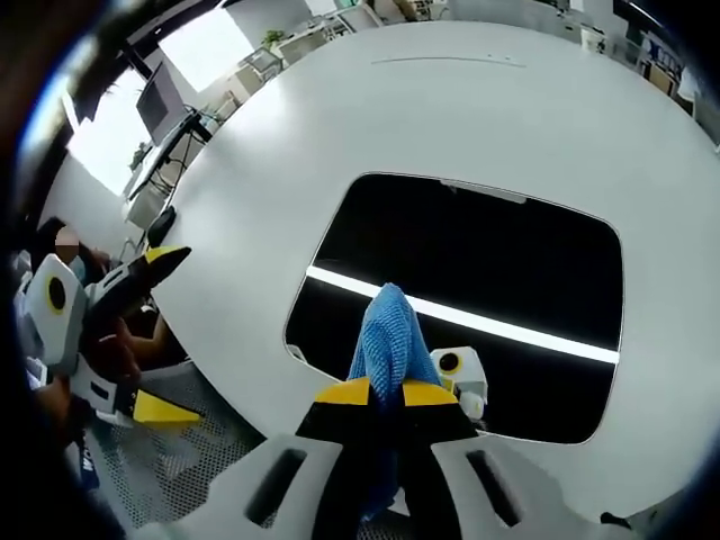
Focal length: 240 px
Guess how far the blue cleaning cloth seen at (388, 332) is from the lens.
101mm.

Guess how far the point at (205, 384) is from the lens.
173mm.

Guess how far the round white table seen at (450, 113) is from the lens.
207mm.

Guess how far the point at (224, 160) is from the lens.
348mm.

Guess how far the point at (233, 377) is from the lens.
169mm.

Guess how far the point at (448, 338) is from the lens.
129mm.

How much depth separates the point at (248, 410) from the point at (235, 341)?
28mm.

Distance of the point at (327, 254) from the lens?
177mm.

